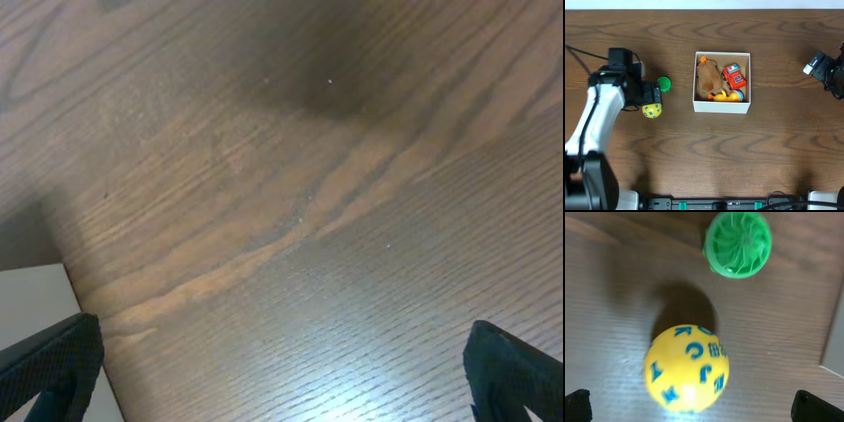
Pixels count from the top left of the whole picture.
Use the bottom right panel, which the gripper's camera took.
gripper tip distance to the ball at (687, 376): 4 centimeters
distance, fingertips to the green toy at (737, 242): 12 centimeters
